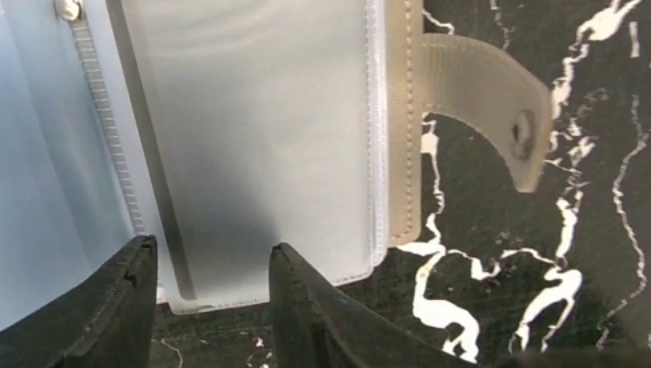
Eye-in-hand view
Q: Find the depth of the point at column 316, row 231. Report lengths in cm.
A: about 15cm
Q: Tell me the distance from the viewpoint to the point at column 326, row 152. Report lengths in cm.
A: about 14cm
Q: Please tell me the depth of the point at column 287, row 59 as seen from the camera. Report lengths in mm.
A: about 128mm
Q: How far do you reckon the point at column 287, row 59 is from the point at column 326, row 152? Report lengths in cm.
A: about 3cm
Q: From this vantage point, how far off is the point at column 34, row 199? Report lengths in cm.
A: about 13cm
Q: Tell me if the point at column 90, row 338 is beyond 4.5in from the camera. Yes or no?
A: no
